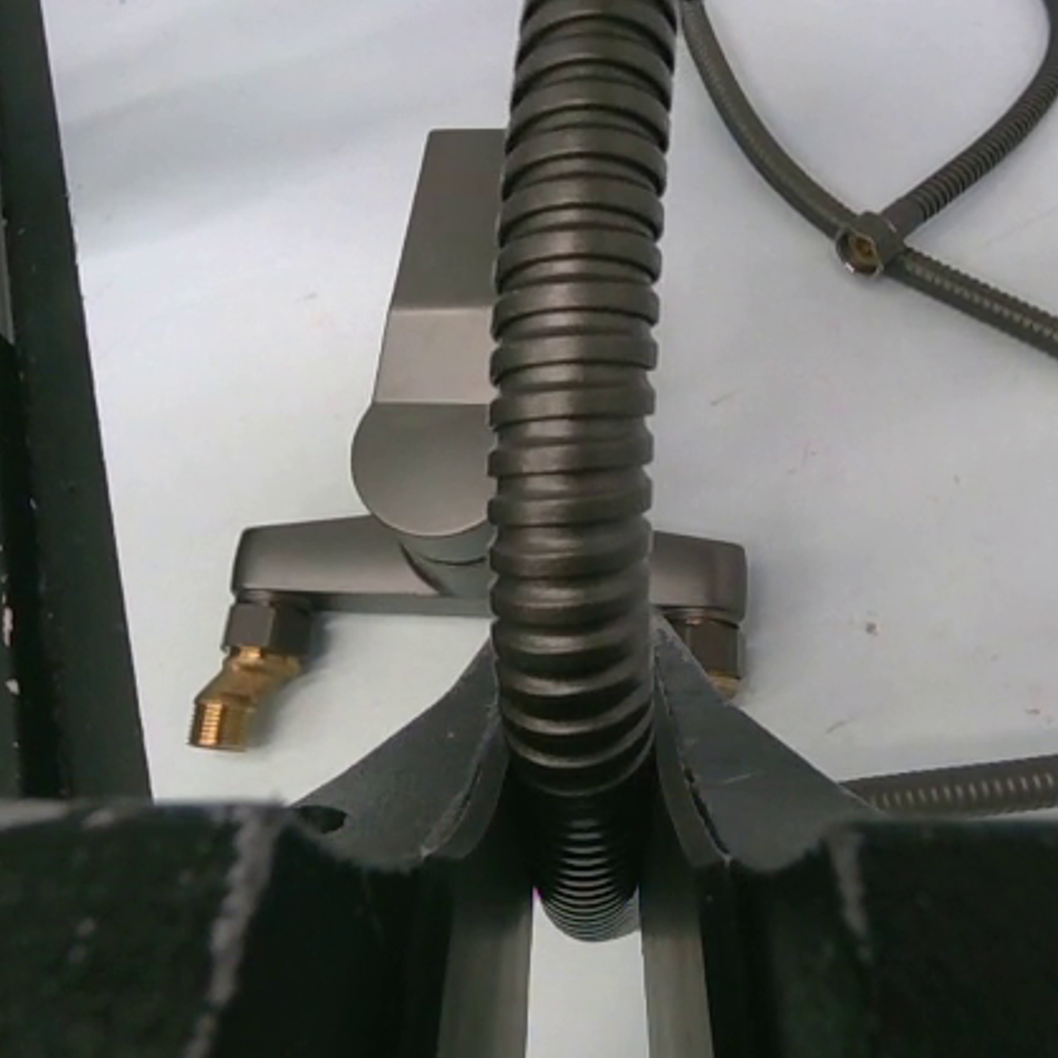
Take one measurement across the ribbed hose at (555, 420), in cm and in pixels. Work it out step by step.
True size ≈ 1.3 cm
Edge pixels: (494, 418), (646, 424)
Size in pixels = sqrt((646 - 494)^2 + (424 - 418)^2) = 152 px
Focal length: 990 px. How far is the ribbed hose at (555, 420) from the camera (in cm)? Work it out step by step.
Depth = focal length * true size / size in pixels = 990 * 1.3 / 152 = 8.5 cm
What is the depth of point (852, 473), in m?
0.362
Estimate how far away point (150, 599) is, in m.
0.362
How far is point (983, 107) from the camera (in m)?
0.438
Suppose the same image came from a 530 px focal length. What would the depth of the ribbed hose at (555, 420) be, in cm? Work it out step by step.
Depth = focal length * true size / size in pixels = 530 * 1.3 / 152 = 4.5 cm
